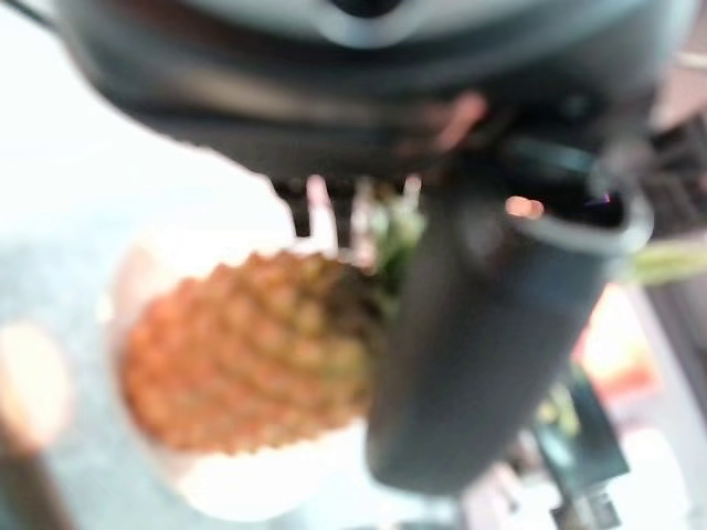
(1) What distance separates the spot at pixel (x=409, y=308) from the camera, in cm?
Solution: approximately 6.9 cm
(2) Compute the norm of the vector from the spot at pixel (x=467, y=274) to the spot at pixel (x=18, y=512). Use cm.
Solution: approximately 16.7 cm
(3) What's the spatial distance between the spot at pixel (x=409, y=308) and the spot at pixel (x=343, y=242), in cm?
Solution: approximately 7.0 cm
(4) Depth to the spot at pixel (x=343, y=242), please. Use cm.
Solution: approximately 13.3 cm
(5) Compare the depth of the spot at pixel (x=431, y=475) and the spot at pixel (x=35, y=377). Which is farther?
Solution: the spot at pixel (x=35, y=377)
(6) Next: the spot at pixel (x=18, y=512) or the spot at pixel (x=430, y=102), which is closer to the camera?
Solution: the spot at pixel (x=430, y=102)
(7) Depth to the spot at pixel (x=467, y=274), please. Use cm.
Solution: approximately 5.4 cm
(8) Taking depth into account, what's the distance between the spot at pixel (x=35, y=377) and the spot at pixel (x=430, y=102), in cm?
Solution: approximately 16.6 cm
